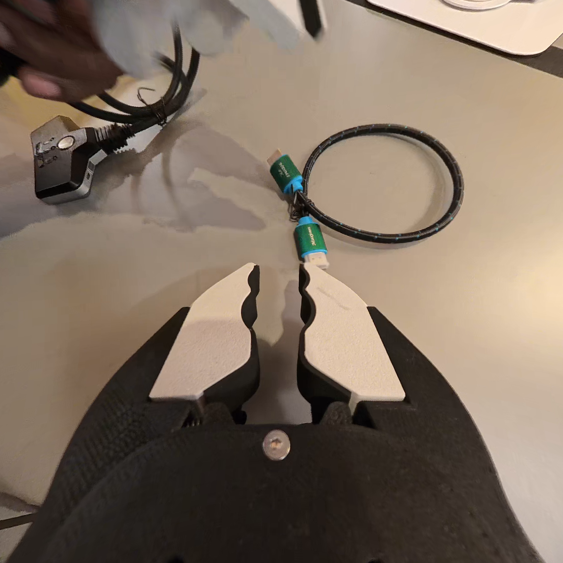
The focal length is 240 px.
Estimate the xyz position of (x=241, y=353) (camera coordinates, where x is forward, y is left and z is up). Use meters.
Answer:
(0.075, 0.013, -0.023)

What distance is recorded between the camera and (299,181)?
18.5cm

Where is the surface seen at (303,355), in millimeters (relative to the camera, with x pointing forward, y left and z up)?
(74, -7, -23)

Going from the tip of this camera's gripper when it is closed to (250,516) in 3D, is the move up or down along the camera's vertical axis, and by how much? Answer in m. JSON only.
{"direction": "down", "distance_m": 0.049}

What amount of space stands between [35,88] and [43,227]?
0.439 feet

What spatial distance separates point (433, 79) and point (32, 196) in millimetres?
414

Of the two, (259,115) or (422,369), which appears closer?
(422,369)

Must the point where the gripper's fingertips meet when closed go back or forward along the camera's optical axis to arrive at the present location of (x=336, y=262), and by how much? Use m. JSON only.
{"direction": "forward", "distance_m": 0.034}

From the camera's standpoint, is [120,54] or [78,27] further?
[78,27]

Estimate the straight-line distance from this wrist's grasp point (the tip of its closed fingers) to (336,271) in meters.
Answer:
0.052

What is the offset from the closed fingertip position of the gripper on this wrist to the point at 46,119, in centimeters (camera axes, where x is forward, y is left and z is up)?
(11.7, 26.0, 17.2)

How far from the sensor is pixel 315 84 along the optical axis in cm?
25.6

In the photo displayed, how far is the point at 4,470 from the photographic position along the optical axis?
0.141 meters

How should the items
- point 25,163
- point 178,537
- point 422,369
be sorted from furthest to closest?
point 25,163 → point 422,369 → point 178,537

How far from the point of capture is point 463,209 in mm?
188

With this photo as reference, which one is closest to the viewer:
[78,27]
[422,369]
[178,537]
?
[178,537]

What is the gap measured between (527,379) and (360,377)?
0.149 metres

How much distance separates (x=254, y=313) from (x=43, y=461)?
6.49 inches

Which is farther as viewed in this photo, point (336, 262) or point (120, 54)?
point (336, 262)

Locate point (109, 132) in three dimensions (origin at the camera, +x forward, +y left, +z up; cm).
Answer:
(21.7, 15.8, 13.7)

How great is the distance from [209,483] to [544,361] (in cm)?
20.2

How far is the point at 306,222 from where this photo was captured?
0.179 m

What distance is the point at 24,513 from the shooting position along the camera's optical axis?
13.3cm

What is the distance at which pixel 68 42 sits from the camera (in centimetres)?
11.0

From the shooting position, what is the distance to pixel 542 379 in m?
0.141

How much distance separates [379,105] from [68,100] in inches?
9.93

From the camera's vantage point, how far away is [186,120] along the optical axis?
0.248 meters
